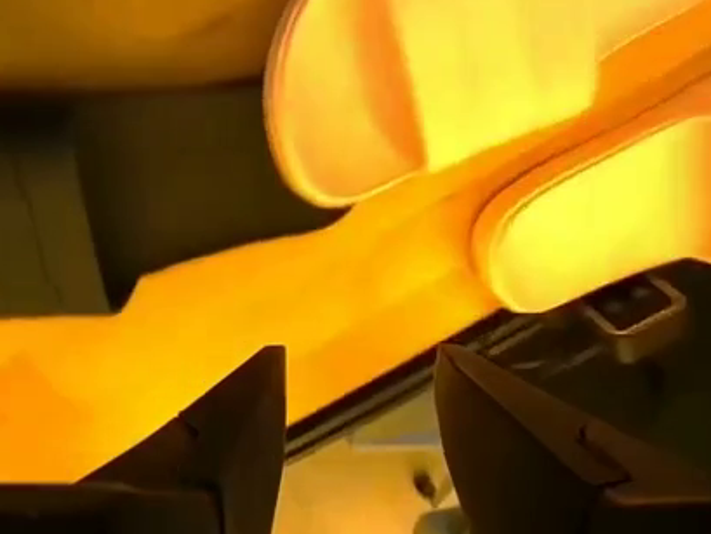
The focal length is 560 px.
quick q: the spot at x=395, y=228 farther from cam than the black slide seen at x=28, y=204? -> yep
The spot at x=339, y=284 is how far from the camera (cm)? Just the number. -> 33.9
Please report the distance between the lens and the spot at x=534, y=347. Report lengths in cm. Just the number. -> 38.9
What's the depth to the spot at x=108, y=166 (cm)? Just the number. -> 24.2
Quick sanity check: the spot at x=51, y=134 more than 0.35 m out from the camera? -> nope
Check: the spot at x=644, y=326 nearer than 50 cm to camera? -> yep
